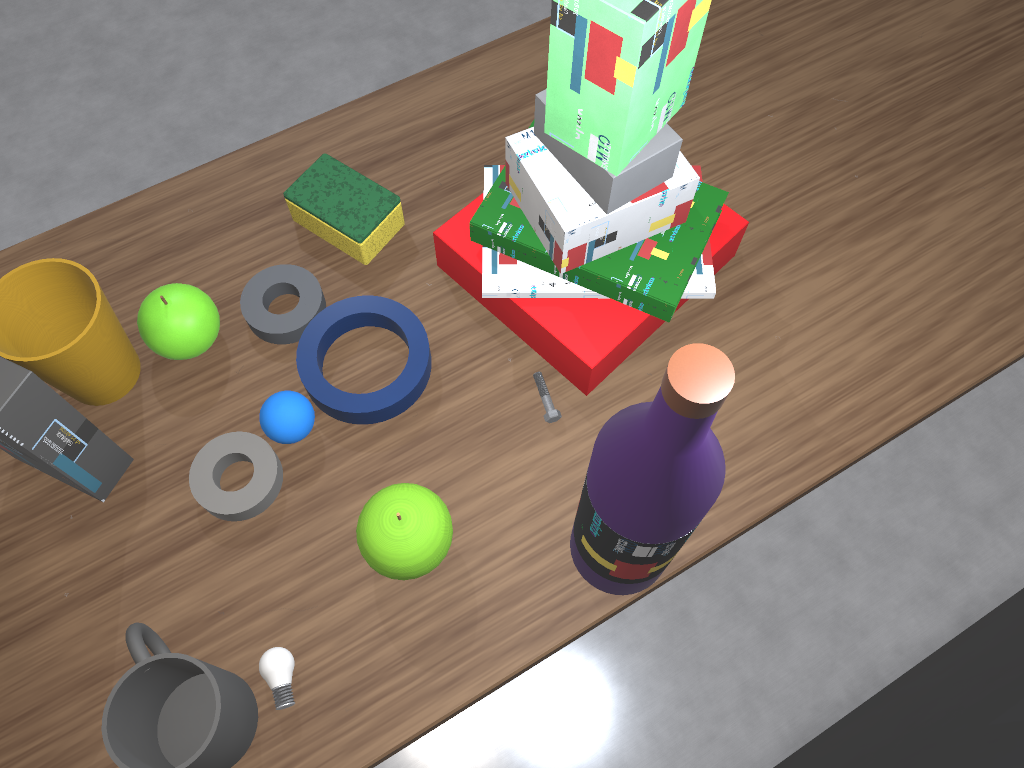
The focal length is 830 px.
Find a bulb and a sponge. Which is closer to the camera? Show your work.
Bulb: at (278, 675), depth ≈ 57.9 cm
Sponge: at (345, 208), depth ≈ 72.9 cm
Depths: 57.9 < 72.9
Closer to the camera: bulb
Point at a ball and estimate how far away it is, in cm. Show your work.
Location: (287, 417)
Edge pixels: (259, 417), (314, 417)
Apparent span = 314 − 259 = 55 px
Physical span ≈ 4.2 cm
Distance from the camera = focal length × physical span / apparent span = 830 × 4.2 / 55 = 63.4 cm
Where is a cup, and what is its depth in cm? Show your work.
Location: (55, 319)
Edge pixels: (20, 266), (96, 405)
Apparent span = √((96 − 20)² + (405 − 266)²) = 158 px
Physical span ≈ 12.1 cm
Distance from the camera = focal length × physical span / apparent span = 830 × 12.1 / 158 = 63.6 cm
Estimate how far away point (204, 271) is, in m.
0.748
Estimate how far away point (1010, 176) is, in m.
0.799
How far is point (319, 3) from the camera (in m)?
1.908
